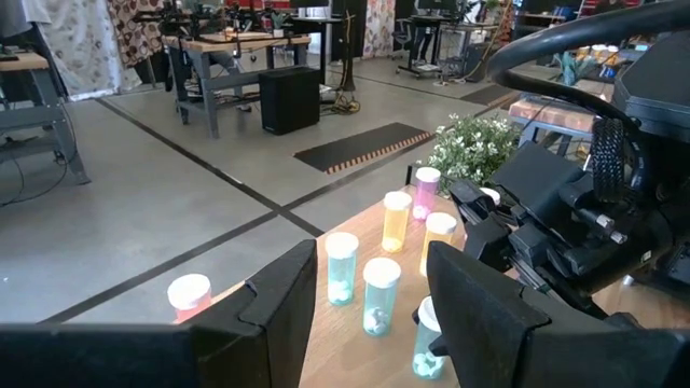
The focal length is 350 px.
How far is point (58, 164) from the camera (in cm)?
264.2
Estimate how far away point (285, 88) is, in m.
3.17
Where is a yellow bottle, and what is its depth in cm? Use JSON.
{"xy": [399, 199], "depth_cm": 34.7}
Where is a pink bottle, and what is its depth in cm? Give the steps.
Position in the image: (427, 174)
Edges: (425, 218), (428, 167)
Size in the image = sqrt((428 - 425)**2 + (218 - 167)**2) = 51 px
Physical size ~ 6.4 cm
Depth = focal length * physical size / size in the image = 350 * 6.4 / 51 = 43.9 cm
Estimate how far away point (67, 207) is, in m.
2.15
